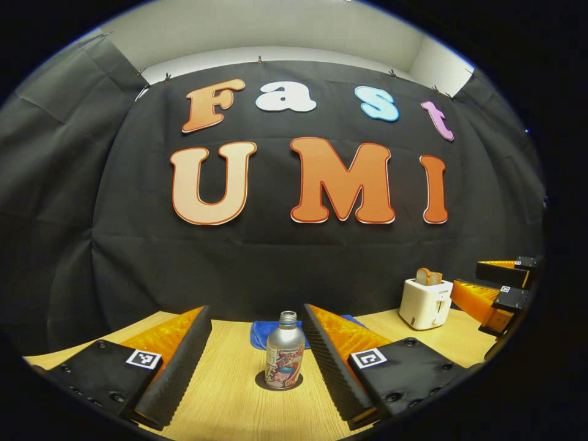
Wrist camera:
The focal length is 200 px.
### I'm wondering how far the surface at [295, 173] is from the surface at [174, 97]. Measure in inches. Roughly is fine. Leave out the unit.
30

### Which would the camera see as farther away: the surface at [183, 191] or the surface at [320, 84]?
surface at [320, 84]

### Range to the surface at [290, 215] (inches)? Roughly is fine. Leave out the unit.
24

